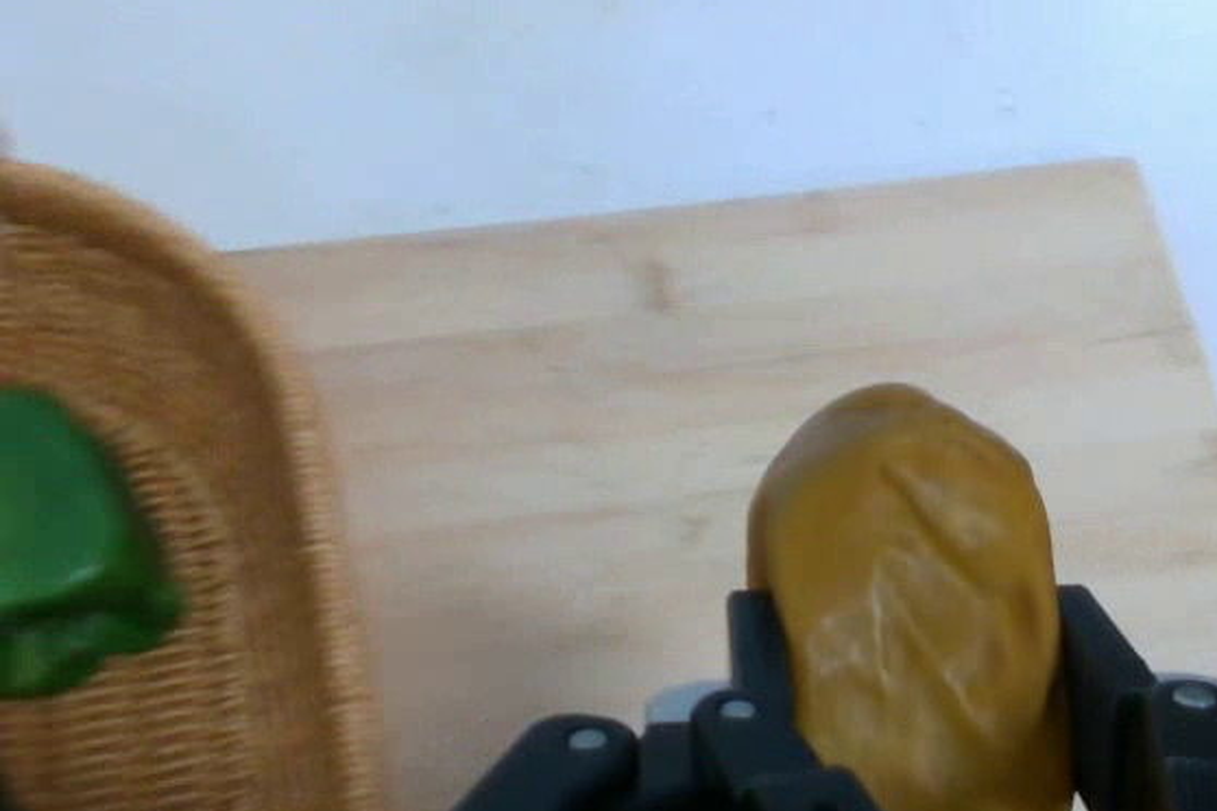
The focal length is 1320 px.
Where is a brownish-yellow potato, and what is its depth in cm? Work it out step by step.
Location: (919, 622)
Edge pixels: (785, 636), (1059, 616)
Size in pixels = sqrt((1059 - 785)**2 + (636 - 616)**2) = 275 px
Real size ~ 3.9 cm
Depth = focal length * real size / size in pixels = 1320 * 3.9 / 275 = 18.7 cm
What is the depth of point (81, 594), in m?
0.360
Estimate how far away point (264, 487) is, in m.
0.417
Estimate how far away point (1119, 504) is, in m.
0.450
